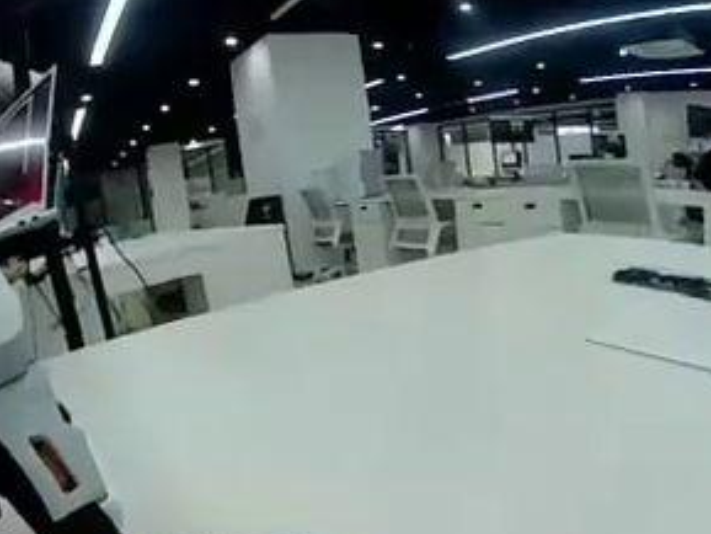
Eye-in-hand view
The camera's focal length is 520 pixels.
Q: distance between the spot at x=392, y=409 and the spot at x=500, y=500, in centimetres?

Approx. 12.2 cm

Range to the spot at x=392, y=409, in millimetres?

Approx. 328 mm

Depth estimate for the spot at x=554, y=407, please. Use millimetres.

Approx. 300 mm

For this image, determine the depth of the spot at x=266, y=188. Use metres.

Approx. 5.472 m

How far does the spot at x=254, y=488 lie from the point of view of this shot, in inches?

Approx. 9.8 in

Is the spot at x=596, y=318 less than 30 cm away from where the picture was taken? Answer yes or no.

No

